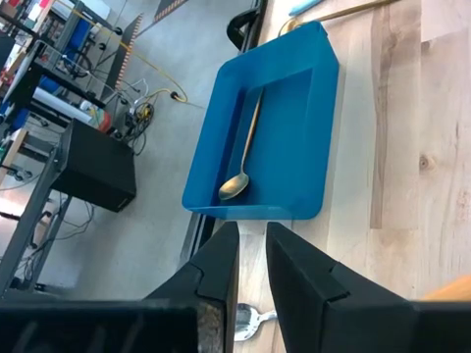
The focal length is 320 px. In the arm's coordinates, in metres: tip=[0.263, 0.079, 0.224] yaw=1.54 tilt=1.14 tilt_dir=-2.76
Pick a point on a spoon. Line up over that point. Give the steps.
Spoon: pixel (250, 318)
Spot straight below the gripper: (431, 332)
Error right in the image ~ -0.171 m
Error up in the image ~ 0.035 m
Image right, in the arm's axes = (cos(yaw), sin(yaw)) = (cos(1.54), sin(1.54)) = (0.031, 1.000)
Image up, in the arm's axes = (-sin(yaw), cos(yaw)) = (-1.000, 0.031)
Move = error right * image right + error up * image up = -0.171 * (0.031, 1.000) + 0.035 * (-1.000, 0.031) = (-0.040, -0.170) m
Target = tip + move = (0.263, 0.079) + (-0.040, -0.170) = (0.223, -0.091) m
Length of the move = sqrt((-0.040)**2 + (-0.170)**2) = 0.175 m
Already lined up (within 0.02 m)? 0.175 >= 0.02, so no
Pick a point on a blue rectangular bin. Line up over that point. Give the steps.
Blue rectangular bin: pixel (289, 67)
Spot straight below the gripper: (431, 332)
Error right in the image ~ -0.056 m
Error up in the image ~ 0.371 m
Image right, in the arm's axes = (cos(yaw), sin(yaw)) = (cos(1.54), sin(1.54)) = (0.031, 1.000)
Image up, in the arm's axes = (-sin(yaw), cos(yaw)) = (-1.000, 0.031)
Move = error right * image right + error up * image up = -0.056 * (0.031, 1.000) + 0.371 * (-1.000, 0.031) = (-0.373, -0.044) m
Target = tip + move = (0.263, 0.079) + (-0.373, -0.044) = (-0.110, 0.035) m
Length of the move = sqrt((-0.373)**2 + (-0.044)**2) = 0.376 m
Already lined up (within 0.02 m)? 0.376 >= 0.02, so no
